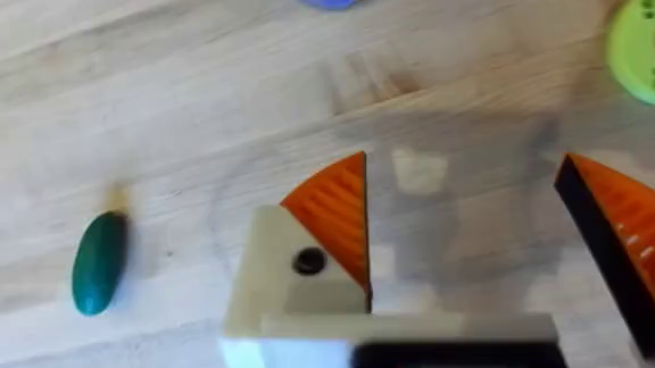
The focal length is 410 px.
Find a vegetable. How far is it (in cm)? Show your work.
Position in the image: (101, 261)
Endpoints: (85, 315), (122, 183)
Size in the image = √((122 − 85)² + (315 − 183)²) = 137 px
Actual size ≈ 11.3 cm
Distance from the camera = focal length × actual size / size in the image = 410 × 11.3 / 137 = 33.8 cm
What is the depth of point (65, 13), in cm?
39.8
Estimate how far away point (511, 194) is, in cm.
32.6
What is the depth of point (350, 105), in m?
0.350
